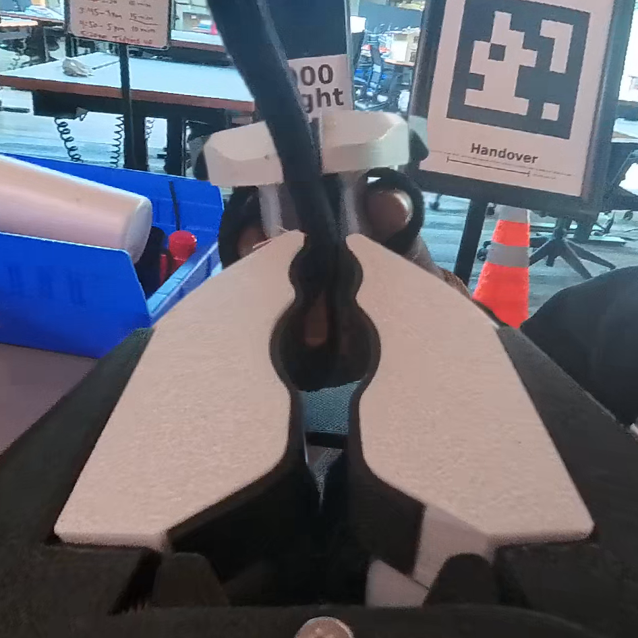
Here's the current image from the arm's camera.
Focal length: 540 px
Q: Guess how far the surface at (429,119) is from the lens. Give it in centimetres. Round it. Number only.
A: 62
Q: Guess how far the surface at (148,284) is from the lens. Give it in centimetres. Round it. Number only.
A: 55
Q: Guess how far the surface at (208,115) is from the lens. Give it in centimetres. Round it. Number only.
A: 175
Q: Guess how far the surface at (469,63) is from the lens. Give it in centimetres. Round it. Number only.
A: 61
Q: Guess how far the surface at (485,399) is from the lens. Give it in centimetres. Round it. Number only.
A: 8
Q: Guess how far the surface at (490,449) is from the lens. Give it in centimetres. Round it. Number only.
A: 7
